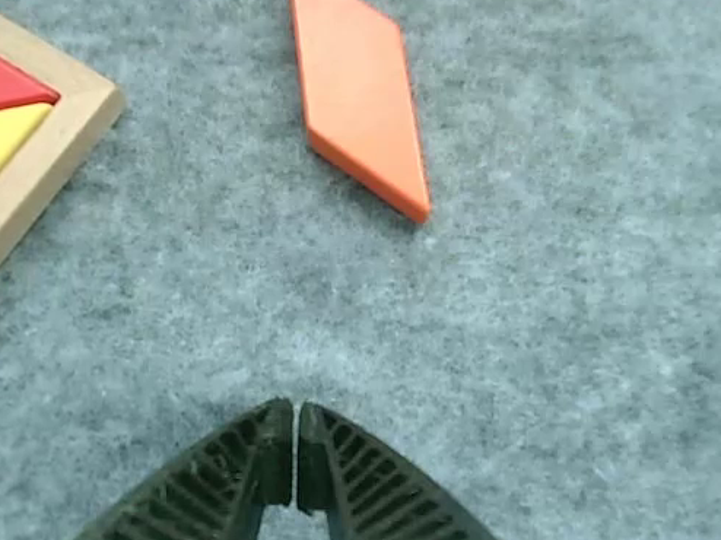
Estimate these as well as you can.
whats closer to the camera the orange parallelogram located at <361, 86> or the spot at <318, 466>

the spot at <318, 466>

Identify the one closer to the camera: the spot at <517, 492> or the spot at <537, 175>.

the spot at <517, 492>

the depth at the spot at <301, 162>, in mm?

160 mm

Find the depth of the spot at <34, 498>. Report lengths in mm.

136 mm

